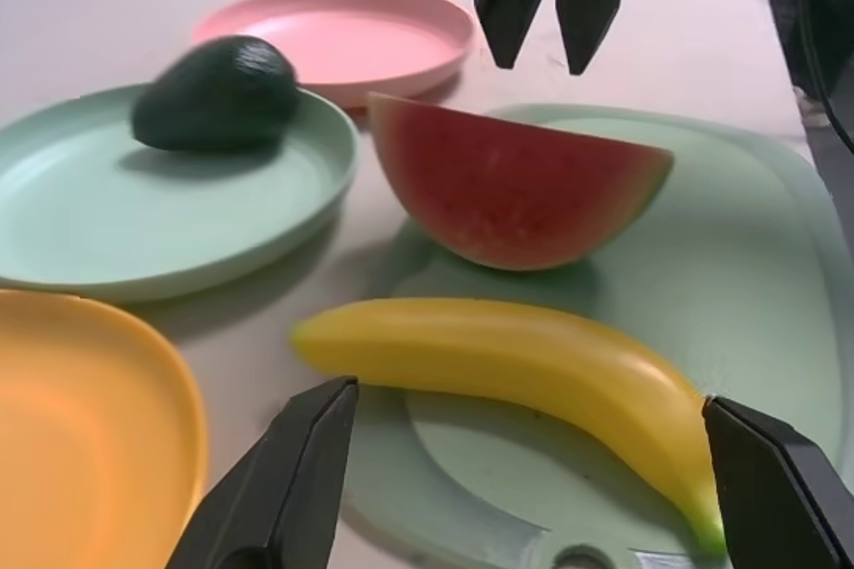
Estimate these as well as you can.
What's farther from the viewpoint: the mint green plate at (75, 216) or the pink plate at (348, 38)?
The pink plate is more distant.
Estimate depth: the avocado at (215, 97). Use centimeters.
Maybe 32.4 cm.
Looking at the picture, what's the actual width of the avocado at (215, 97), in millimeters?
That'd be about 58 mm.
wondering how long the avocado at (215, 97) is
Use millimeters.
85 mm, roughly.
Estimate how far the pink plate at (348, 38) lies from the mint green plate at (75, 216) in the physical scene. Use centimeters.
Best guess: 27.1 cm.
